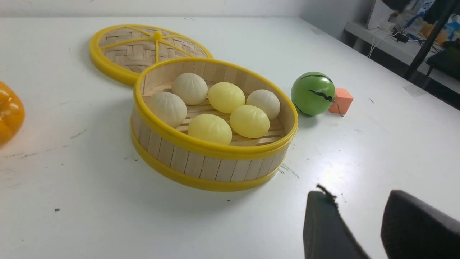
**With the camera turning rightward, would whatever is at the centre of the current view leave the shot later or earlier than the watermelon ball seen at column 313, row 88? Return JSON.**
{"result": "earlier"}

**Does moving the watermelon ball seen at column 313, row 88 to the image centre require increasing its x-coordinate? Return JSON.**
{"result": "no"}

